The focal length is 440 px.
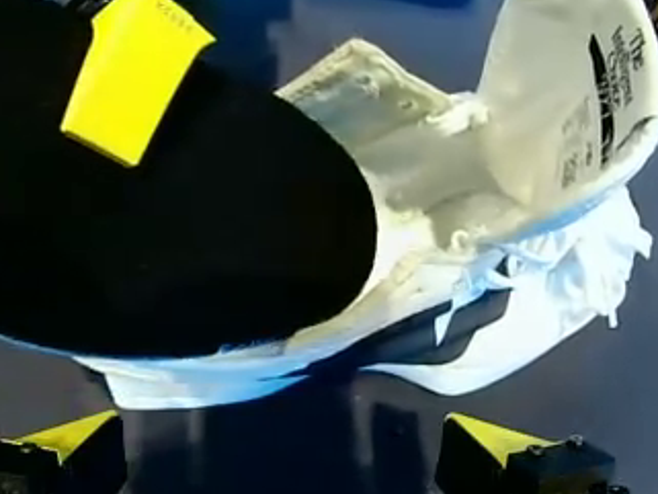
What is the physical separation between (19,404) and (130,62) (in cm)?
18.7

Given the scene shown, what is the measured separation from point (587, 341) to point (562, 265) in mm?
99

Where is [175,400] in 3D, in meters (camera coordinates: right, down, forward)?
(-0.066, 0.068, 0.173)

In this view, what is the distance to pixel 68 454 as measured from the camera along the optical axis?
0.071 m

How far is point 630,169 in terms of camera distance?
0.063 metres

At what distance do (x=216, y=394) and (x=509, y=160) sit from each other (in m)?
0.149

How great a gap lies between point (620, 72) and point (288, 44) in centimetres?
25.0

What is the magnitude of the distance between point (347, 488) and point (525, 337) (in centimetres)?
10.4

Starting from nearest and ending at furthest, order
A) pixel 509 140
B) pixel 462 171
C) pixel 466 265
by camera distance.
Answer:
pixel 466 265, pixel 509 140, pixel 462 171

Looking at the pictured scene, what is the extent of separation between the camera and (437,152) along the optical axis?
154mm

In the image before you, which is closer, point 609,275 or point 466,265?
point 466,265

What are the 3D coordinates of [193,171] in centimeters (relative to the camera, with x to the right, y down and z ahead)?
(-3.4, -2.0, 10.6)

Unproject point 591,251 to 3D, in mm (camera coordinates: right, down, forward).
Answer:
(105, 1, 150)

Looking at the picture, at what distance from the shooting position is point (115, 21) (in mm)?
79

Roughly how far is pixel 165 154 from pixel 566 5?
108 millimetres

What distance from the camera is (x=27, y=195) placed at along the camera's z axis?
72 millimetres

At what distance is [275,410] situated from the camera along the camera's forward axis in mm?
188

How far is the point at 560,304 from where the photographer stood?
16.5 cm

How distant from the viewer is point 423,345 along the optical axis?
5.98 inches

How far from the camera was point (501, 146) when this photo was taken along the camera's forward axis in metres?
0.140

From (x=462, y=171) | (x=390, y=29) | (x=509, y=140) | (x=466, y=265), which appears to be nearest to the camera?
(x=466, y=265)

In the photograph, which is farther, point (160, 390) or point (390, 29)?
point (390, 29)

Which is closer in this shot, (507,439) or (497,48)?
(507,439)
